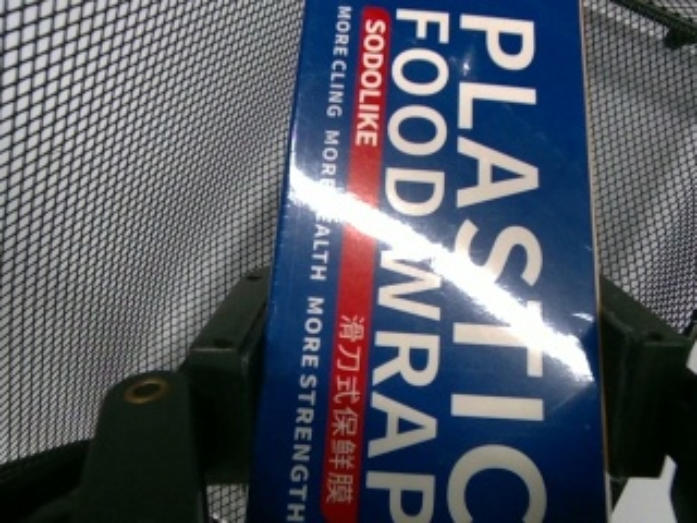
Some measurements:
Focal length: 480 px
estimated depth of pixel (458, 105): 8 cm
sensor-to-pixel (64, 131) distance: 25 cm
camera-to-pixel (512, 75) distance: 8 cm
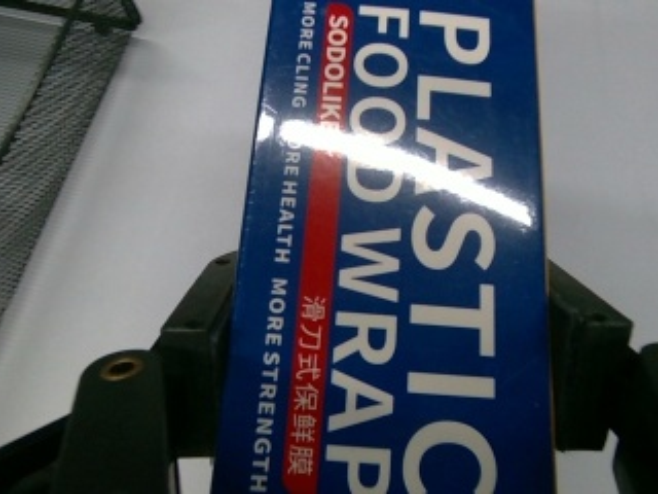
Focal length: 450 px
estimated depth of pixel (360, 340): 7 cm
sensor-to-pixel (5, 173) distance: 21 cm
camera-to-pixel (527, 85) distance: 8 cm
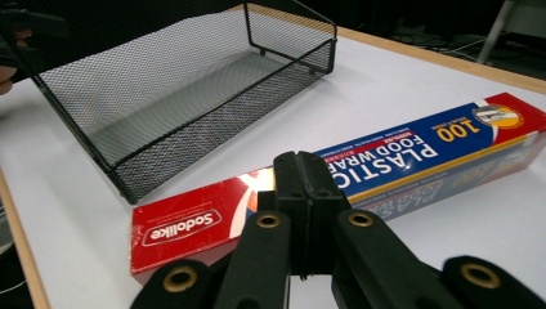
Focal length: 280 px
estimated depth of pixel (138, 57): 49 cm
sensor-to-pixel (345, 287) distance: 7 cm
camera-to-pixel (447, 274) distance: 6 cm
